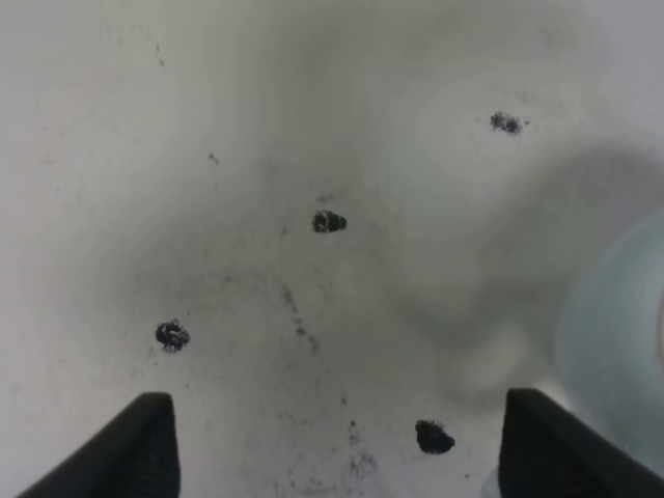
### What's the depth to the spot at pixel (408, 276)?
Close to 20.9 centimeters.

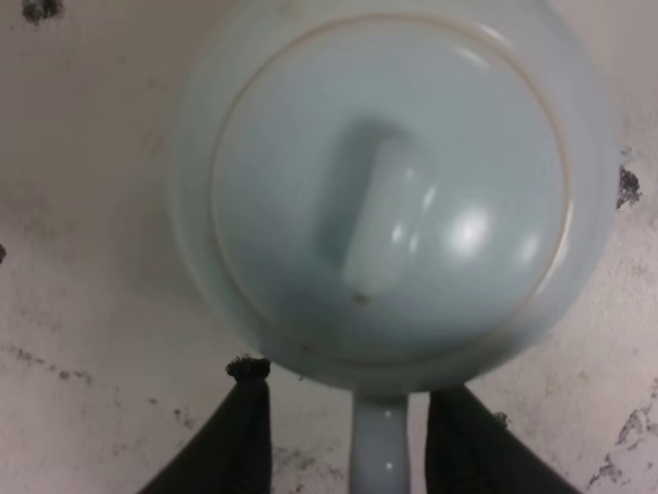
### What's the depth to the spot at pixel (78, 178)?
Close to 16.4 centimeters.

